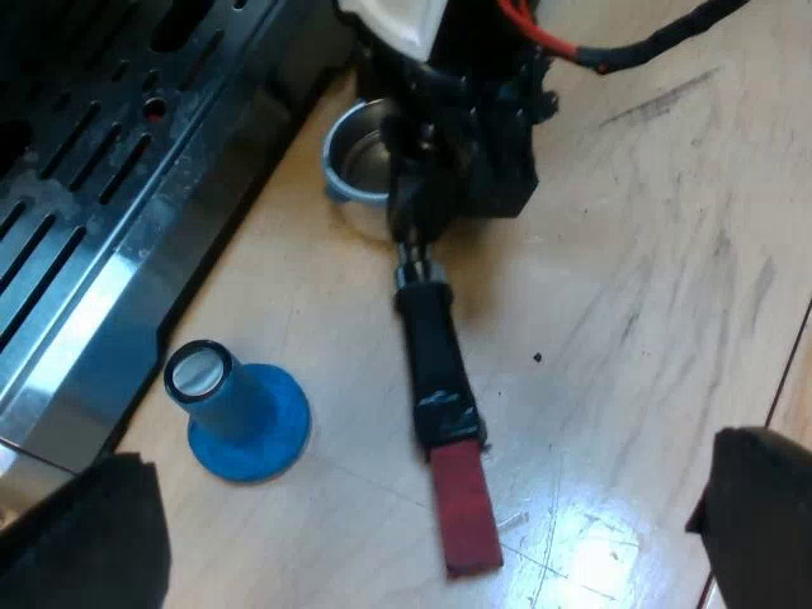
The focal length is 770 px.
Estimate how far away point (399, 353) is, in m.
0.340
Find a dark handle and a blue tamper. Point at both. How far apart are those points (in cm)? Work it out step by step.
Dark handle: at (447, 418), depth ≈ 30.1 cm
Blue tamper: at (249, 411), depth ≈ 29.3 cm
Difference across the image ≈ 7.6 cm
Depth difference = 30.1 − 29.3 = 0.8 cm
Distance = √(difference across the image² + depth difference²) = √(7.6² + 0.8²) = 7.6 cm
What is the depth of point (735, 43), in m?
0.387
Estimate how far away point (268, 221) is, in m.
0.374
